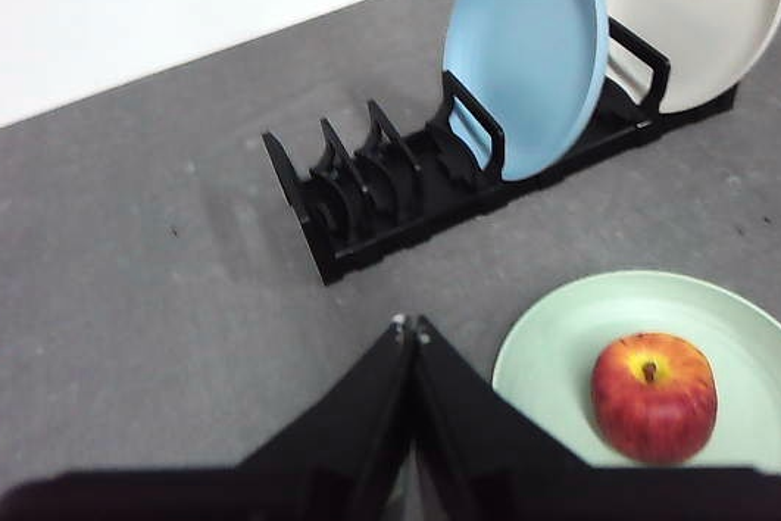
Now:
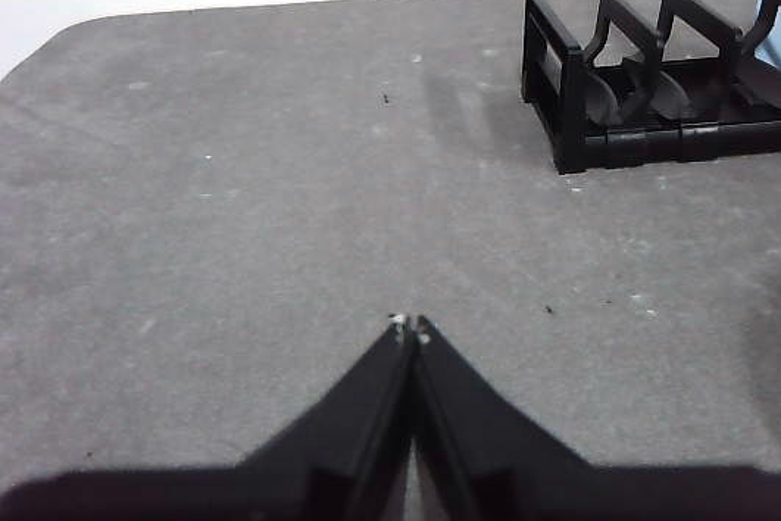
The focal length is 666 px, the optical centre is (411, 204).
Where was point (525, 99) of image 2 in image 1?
[289, 203]
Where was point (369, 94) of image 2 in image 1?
[159, 229]
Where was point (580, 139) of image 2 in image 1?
[331, 257]
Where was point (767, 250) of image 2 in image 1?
[465, 327]
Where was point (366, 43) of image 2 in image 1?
[141, 156]
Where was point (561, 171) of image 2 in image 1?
[326, 282]
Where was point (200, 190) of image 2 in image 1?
[46, 394]
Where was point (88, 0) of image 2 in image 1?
out of view
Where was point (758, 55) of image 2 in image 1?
[451, 124]
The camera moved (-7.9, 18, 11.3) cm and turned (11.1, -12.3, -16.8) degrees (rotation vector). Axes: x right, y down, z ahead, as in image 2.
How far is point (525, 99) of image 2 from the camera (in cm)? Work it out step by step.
Match in image 1: (289, 203)
Lens distortion: small
Corrected for the turn = (289, 203) rotated by (-11.1, 12.3, 16.8) degrees = (418, 317)
Shift in y = 317 - 99 = 218 px
Pixels from centre = 317 - 204 = 113 px
Depth = (focal length · move down - pixels from centre · move ahead) / shift = (666 · 18 - 113 · 11.3) / 218 = (11988 - 1276.9) / 218 = 10711.1 / 218 = 49.1 cm
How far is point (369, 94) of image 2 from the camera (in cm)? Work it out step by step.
Match in image 1: (159, 229)
Lens distortion: small
Corrected for the turn = (159, 229) rotated by (-11.1, 12.3, 16.8) degrees = (293, 303)
Shift in y = 303 - 94 = 209 px
Pixels from centre = 303 - 204 = 99 px
Depth = (focal length · move down - pixels from centre · move ahead) / shift = (666 · 18 - 99 · 11.3) / 209 = (11988 - 1118.7) / 209 = 10869.3 / 209 = 52.0 cm
